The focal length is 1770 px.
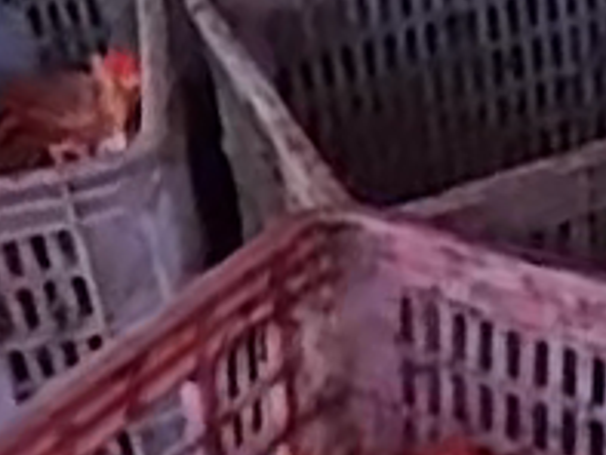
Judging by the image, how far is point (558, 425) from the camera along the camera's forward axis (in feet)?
2.985

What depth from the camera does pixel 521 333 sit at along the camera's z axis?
0.896m

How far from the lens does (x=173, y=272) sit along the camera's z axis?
1104 millimetres

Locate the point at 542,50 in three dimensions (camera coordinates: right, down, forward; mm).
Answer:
(186, -137, 1360)

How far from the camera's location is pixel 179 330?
868 mm

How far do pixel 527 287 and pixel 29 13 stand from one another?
80.5 cm

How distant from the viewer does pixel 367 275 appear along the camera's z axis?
95.2cm

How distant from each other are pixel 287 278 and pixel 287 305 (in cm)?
1.5

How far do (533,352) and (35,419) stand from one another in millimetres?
255

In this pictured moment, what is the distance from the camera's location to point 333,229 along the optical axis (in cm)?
94.4

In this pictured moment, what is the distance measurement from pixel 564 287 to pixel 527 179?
0.098 m

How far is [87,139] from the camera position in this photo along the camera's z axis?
137.9 cm

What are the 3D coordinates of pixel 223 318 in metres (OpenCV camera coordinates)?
(-0.040, 0.045, 0.891)

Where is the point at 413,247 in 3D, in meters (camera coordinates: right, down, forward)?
(0.058, 0.010, 0.920)

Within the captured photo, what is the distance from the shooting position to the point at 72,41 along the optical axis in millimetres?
1590

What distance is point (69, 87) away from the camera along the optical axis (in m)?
1.563
